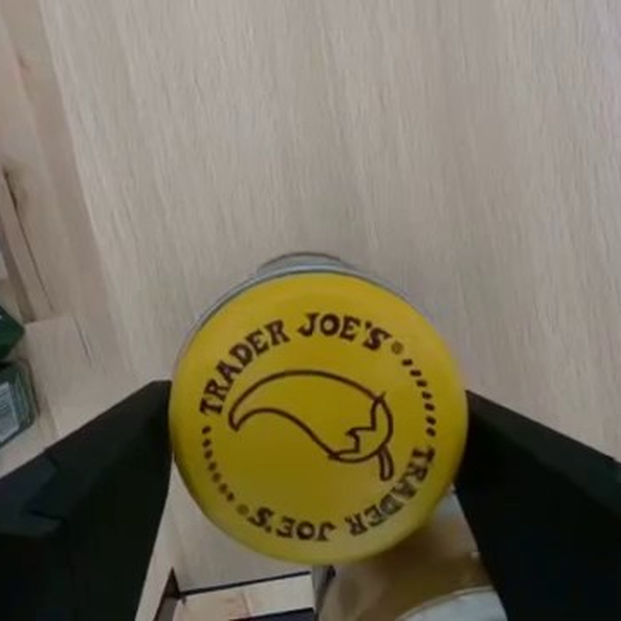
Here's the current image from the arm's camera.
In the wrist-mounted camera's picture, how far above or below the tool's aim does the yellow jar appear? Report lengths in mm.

13 millimetres up

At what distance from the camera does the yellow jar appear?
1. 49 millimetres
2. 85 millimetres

2

